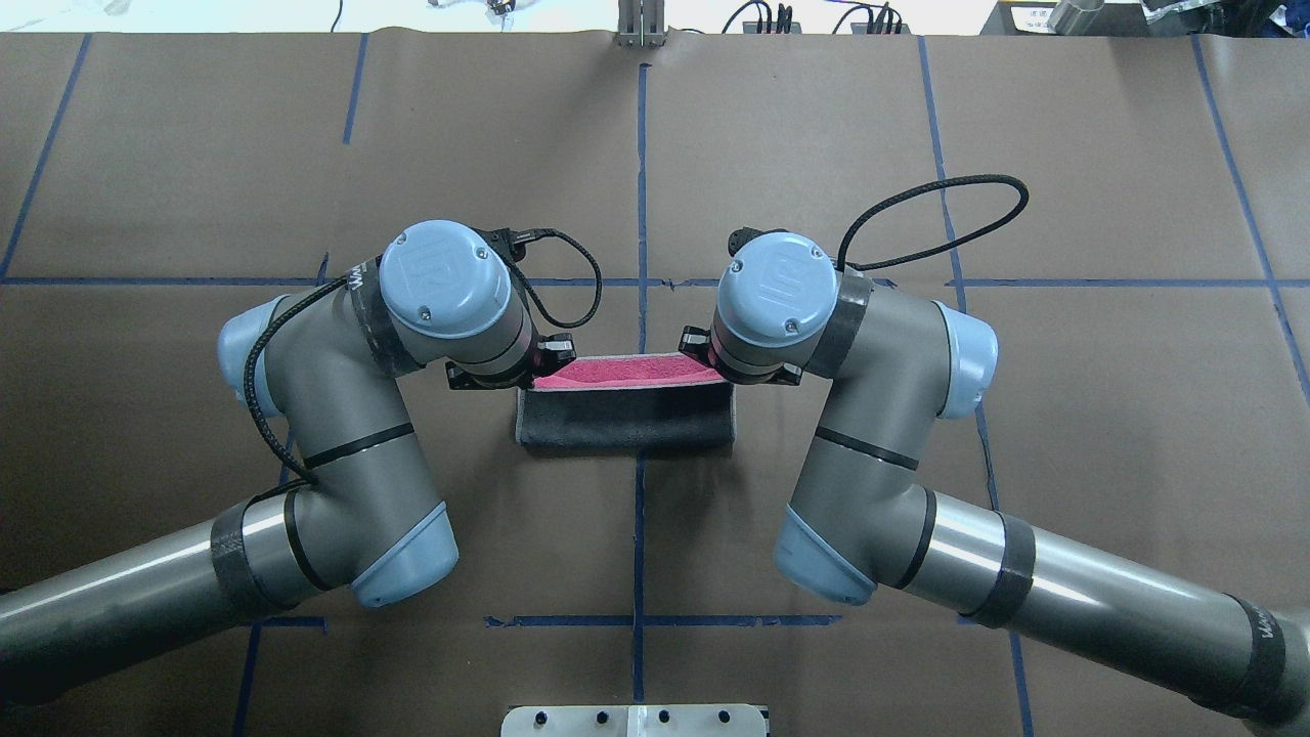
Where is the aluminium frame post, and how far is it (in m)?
(641, 23), 0.989 m
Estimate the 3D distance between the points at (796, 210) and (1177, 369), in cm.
49.3
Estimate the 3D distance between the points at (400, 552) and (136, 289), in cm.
67.2
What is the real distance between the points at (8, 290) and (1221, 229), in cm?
154.0
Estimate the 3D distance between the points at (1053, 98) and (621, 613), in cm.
90.4
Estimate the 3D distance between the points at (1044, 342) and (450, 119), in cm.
82.3
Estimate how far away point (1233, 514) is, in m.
0.800
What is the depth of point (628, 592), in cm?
76.5
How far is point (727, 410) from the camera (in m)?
0.816
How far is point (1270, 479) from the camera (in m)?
0.819
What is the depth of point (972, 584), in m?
0.476
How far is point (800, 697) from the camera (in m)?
0.732
